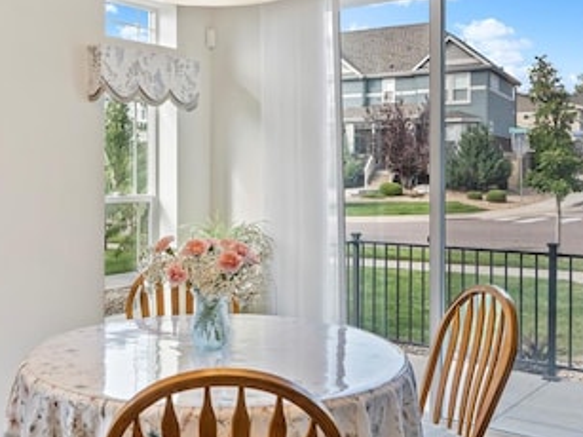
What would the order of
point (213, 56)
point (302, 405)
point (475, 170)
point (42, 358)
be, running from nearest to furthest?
point (302, 405), point (42, 358), point (475, 170), point (213, 56)

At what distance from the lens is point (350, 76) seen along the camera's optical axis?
391 centimetres

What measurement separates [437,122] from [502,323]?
1557 millimetres

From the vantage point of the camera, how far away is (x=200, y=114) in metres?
4.25

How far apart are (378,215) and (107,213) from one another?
1435 mm

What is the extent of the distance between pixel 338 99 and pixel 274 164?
499mm

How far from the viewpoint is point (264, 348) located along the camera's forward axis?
7.41 ft

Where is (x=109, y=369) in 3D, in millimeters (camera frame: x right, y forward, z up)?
(-494, 1963, -407)

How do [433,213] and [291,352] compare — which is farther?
[433,213]

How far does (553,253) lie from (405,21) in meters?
1.34

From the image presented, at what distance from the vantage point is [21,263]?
328 cm

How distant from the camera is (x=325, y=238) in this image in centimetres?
384

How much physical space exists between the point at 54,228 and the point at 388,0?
6.76ft

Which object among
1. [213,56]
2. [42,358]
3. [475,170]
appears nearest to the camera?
[42,358]

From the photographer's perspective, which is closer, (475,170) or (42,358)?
(42,358)

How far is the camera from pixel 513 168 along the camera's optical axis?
3.49m

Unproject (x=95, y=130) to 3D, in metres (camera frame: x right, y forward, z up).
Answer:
(-0.99, 3.60, 0.45)

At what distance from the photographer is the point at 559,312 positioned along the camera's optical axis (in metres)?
3.48

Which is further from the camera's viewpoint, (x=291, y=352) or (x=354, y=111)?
(x=354, y=111)

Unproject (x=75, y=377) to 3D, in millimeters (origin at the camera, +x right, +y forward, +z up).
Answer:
(-563, 1877, -411)

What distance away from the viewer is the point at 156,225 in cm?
416

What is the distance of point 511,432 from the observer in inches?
140

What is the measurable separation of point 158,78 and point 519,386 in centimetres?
236
